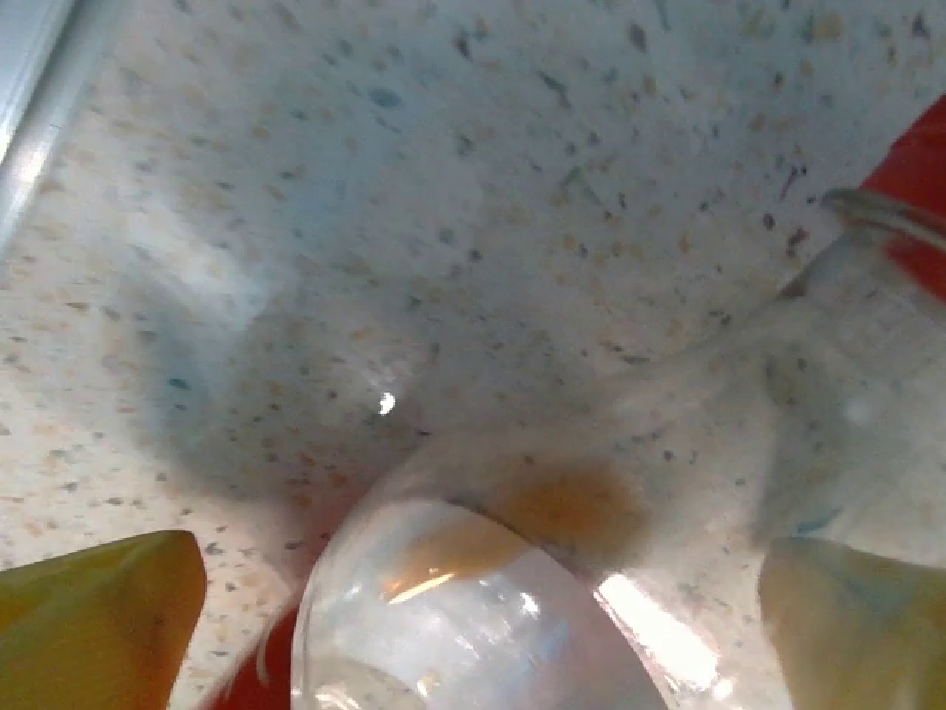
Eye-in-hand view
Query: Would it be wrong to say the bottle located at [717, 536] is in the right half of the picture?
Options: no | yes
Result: no
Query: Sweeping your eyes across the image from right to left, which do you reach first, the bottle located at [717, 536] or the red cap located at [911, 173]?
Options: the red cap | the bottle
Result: the red cap
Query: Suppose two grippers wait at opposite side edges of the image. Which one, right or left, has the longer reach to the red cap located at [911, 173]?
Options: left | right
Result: left
